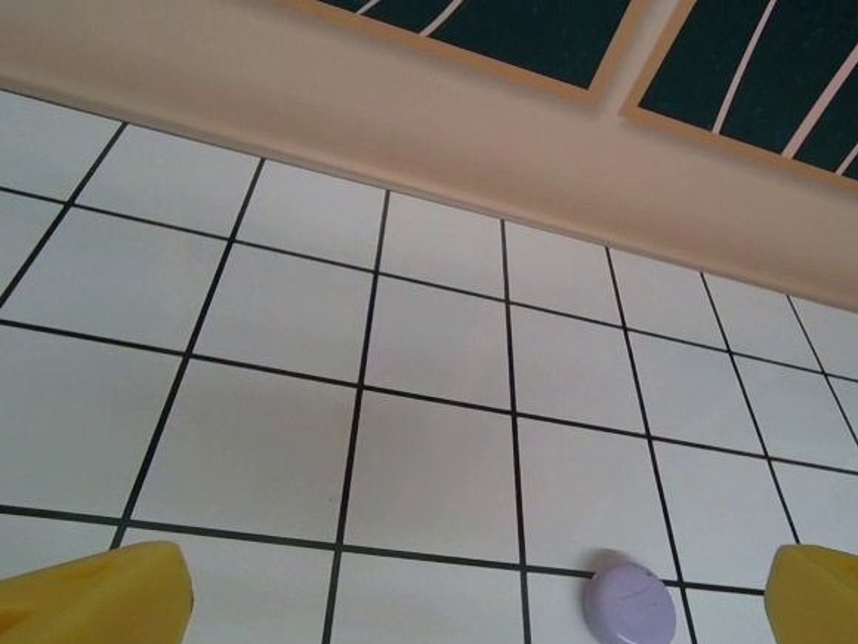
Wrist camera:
Does the closed lilac case at [630, 609] stretch wider than 12 cm?
Answer:
No
Looking at this photo, what's the depth of the closed lilac case at [630, 609], in cm? Just the number.
Answer:
30.1
